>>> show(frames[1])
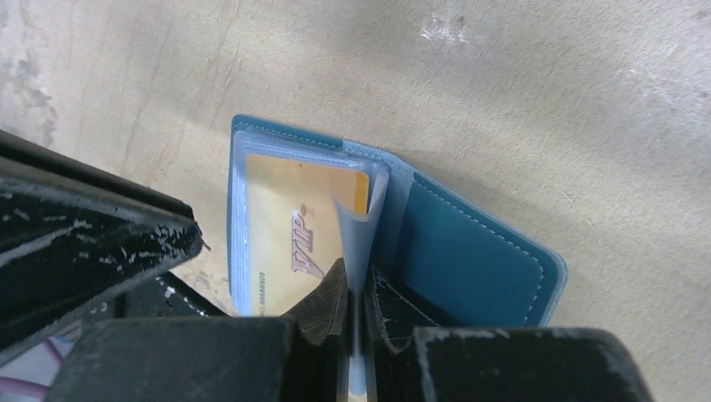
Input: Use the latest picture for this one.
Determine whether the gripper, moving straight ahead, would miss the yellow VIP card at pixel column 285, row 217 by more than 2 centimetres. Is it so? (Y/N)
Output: Y
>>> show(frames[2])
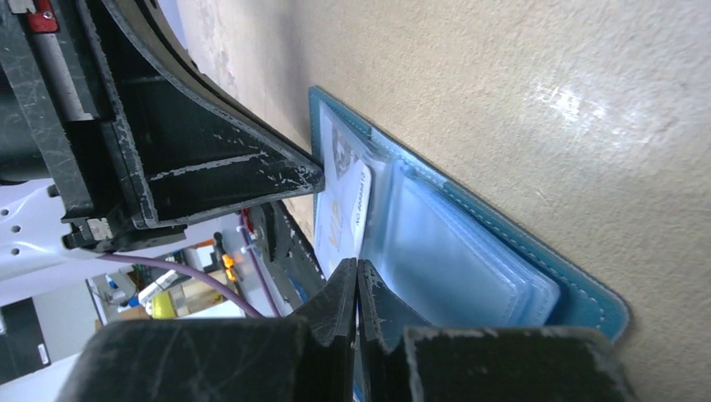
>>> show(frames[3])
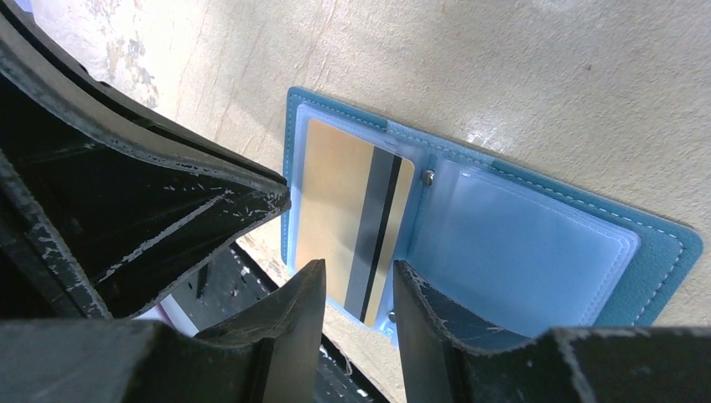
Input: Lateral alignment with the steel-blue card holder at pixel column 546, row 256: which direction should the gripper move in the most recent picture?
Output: right
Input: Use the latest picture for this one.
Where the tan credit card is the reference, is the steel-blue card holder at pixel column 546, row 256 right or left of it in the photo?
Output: right
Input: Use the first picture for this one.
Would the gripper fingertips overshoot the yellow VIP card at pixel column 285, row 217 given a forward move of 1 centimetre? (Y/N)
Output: N
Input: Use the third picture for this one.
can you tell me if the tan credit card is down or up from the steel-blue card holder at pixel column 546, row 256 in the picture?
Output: up
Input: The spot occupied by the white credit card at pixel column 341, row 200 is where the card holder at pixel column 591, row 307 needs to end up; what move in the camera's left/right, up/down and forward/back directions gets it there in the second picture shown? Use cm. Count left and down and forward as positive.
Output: (+6.3, -2.6, +8.4)
